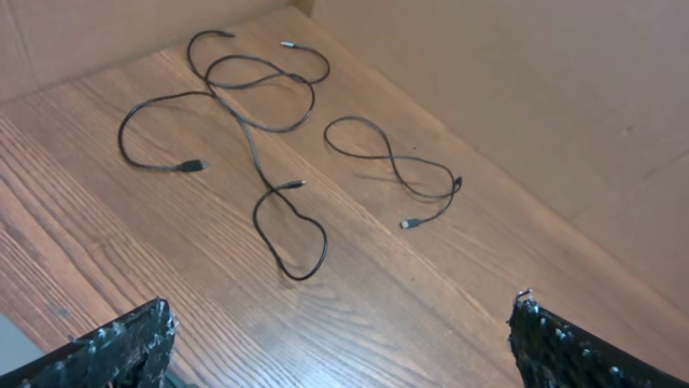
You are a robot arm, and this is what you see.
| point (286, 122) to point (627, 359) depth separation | 596 millimetres |
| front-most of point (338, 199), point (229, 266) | point (229, 266) |
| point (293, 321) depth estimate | 467 millimetres |
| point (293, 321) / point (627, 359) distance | 444 millimetres |
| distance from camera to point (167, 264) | 446 millimetres |
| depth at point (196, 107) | 598 millimetres |
